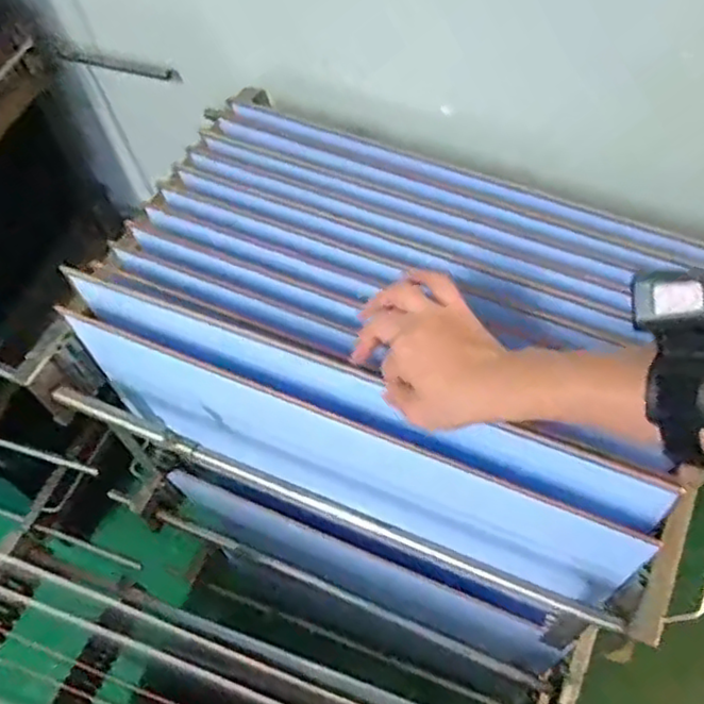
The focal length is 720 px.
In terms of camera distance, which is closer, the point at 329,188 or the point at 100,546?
the point at 329,188

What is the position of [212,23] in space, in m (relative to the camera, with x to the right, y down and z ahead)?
(-0.156, -0.368, 0.845)

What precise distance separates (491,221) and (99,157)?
71.8 centimetres

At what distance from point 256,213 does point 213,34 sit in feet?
0.936

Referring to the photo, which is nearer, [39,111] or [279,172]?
[279,172]

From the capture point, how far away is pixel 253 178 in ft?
2.370

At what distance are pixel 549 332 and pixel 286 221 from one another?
268 millimetres

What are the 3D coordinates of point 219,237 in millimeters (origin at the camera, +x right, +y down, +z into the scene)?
(-123, -106, 692)

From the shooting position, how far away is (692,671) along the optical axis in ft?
4.012

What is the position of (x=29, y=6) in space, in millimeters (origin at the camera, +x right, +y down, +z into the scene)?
(-377, -403, 896)

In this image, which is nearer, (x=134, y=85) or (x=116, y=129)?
(x=134, y=85)

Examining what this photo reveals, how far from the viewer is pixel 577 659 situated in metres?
0.754

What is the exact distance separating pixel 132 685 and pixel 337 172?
53.4cm

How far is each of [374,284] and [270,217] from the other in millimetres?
134

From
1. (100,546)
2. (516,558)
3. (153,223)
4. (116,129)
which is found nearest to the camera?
(516,558)

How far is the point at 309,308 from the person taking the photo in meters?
0.634

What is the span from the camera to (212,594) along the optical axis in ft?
3.775

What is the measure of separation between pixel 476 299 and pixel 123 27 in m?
0.566

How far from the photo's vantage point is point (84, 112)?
3.510 feet

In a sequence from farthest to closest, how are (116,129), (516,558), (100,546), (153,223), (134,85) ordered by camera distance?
(100,546), (116,129), (134,85), (153,223), (516,558)

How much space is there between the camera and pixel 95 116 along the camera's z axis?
1.056 metres

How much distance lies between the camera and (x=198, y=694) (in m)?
0.714

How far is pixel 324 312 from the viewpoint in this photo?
62.9 centimetres
